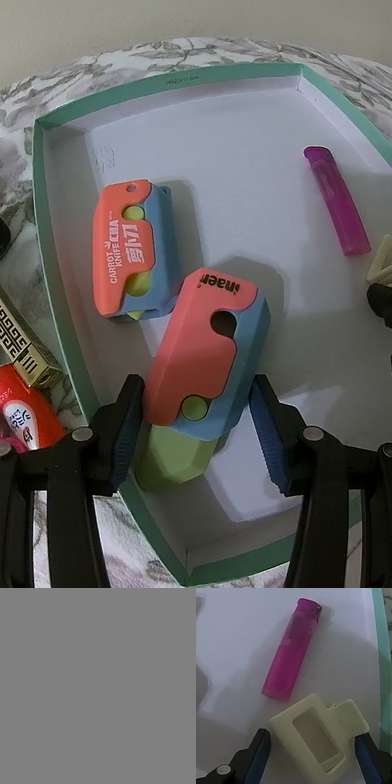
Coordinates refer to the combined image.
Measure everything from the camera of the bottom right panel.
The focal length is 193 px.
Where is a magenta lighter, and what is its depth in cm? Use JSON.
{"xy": [292, 650], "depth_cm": 13.0}
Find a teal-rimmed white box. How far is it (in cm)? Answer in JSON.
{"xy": [379, 637], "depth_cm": 13.3}
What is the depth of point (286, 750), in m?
0.099
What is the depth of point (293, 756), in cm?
9.8
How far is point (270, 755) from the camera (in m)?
0.123
